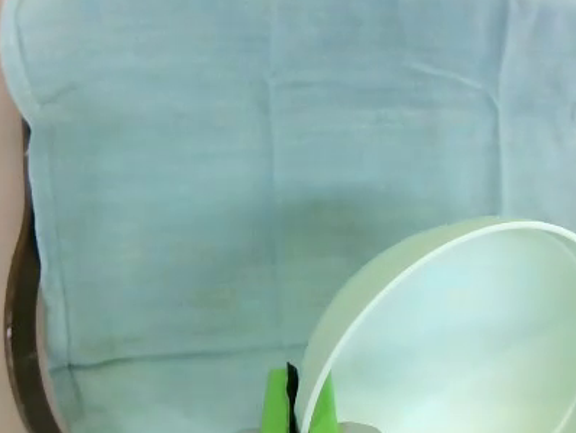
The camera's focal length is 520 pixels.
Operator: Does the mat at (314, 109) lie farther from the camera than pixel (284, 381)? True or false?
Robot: true
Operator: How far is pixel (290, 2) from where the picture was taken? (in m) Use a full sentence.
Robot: From where the picture was taken, pixel (290, 2) is about 0.204 meters away.
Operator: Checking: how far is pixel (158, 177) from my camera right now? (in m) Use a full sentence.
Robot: The estimated depth of pixel (158, 177) from the camera is 0.201 meters.
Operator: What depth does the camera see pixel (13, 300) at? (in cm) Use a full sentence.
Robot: Pixel (13, 300) is at a depth of 19.2 centimeters.
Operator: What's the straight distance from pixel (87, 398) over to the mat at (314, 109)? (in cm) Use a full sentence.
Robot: The segment joining pixel (87, 398) and the mat at (314, 109) has a length of 15.6 centimeters.
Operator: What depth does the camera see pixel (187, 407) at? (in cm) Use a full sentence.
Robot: From where the picture was taken, pixel (187, 407) is about 21.4 centimeters away.
